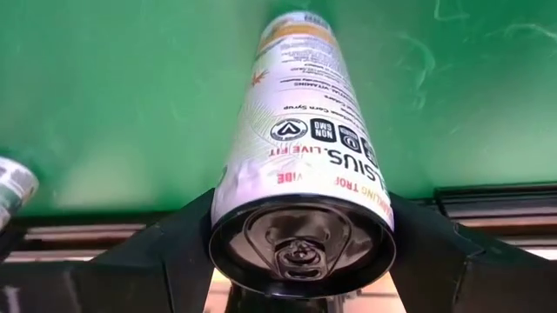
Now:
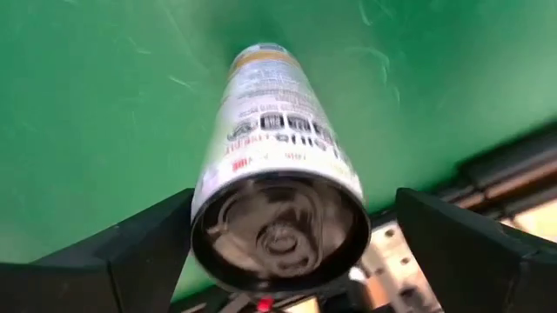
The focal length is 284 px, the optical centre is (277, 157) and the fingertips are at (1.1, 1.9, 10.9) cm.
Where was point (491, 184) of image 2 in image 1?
[456, 218]
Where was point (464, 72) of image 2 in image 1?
[493, 110]
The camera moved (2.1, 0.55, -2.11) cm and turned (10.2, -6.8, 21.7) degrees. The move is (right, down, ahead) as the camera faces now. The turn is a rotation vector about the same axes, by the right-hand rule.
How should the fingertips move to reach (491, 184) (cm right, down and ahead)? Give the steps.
Same point in image 1: (456, 218)
Lens distortion: small
Without the rotation = (456, 218) rotated by (-10.2, 6.8, -21.7) degrees = (536, 192)
Shift in x = 536 - 491 = 45 px
Pixels from centre = 536 - 277 = 259 px
Depth = (focal length * move right - pixels from centre * move ahead) / shift = (284 * 2.1 - 259 * (-2.11)) / 45 = (596.4 - (-546.49)) / 45 = 1142.89 / 45 = 25.4 cm
Right of the camera: about 19.4 cm
Down from the camera: about 2.5 cm
From the fingertips = (right, down, depth) - fingertips = (19.4, 2.5, 25.4) - (1.1, 1.9, 10.9) = (18.3, 0.6, 14.5) cm
Would the fingertips close on that exact spot? no
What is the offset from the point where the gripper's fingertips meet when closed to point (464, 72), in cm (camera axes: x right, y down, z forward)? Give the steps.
Same point in image 1: (493, 110)
Lens distortion: small
Without the rotation = (493, 110) rotated by (-10.2, 6.8, -21.7) degrees = (514, 71)
Shift in x = 514 - 464 = 50 px
Pixels from centre = 514 - 277 = 237 px
Depth = (focal length * move right - pixels from centre * move ahead) / shift = (284 * 2.1 - 237 * (-2.11)) / 50 = (596.4 - (-500.07)) / 50 = 1096.47 / 50 = 21.9 cm
Right of the camera: about 14.6 cm
Down from the camera: about -6.7 cm
From the fingertips = (right, down, depth) - fingertips = (14.6, -6.7, 21.9) - (1.1, 1.9, 10.9) = (13.5, -8.6, 11.0) cm
Would the fingertips close on that exact spot? no
